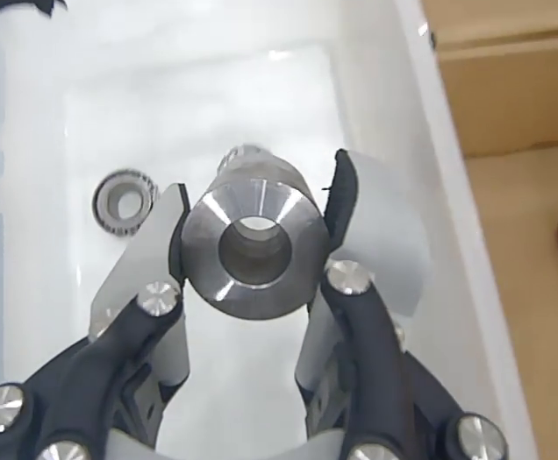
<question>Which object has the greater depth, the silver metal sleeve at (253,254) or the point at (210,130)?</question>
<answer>point at (210,130)</answer>
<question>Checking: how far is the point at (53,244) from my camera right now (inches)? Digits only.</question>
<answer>9.2</answer>
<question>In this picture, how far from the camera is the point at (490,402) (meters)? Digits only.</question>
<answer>0.140</answer>
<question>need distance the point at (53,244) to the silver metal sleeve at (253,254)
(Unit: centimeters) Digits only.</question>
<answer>17.3</answer>
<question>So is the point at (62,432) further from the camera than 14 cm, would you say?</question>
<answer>no</answer>
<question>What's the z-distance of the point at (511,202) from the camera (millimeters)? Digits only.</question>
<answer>235</answer>
